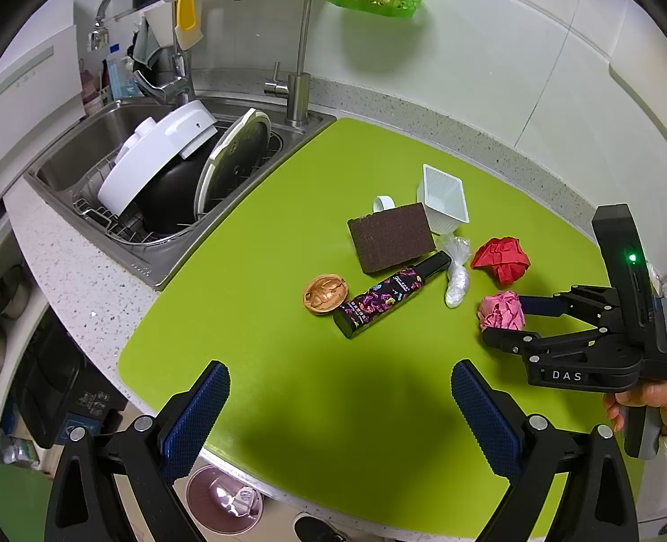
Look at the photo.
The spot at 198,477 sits 520 millimetres from the camera.
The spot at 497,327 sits 194 millimetres from the camera.
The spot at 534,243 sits 320 millimetres from the camera.
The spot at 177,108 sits 448 millimetres from the camera.
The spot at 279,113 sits 434 millimetres from the camera.
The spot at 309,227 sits 272 millimetres from the camera.
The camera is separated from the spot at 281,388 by 181 millimetres.
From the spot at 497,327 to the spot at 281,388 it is 177 millimetres.
